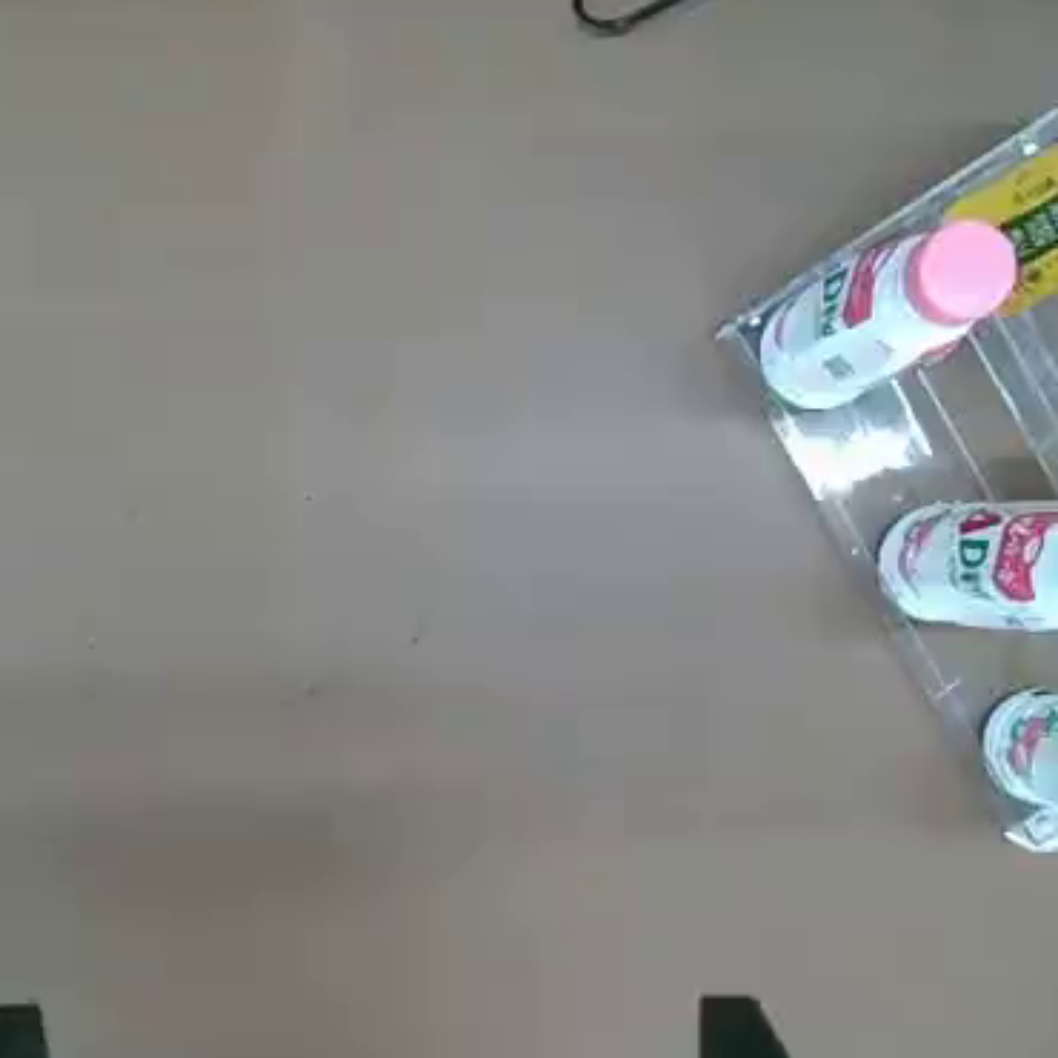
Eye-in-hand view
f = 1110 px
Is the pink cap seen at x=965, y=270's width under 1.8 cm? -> No.
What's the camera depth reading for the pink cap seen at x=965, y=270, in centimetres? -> 43.7 cm.
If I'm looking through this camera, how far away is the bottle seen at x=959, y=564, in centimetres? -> 53.9 cm.
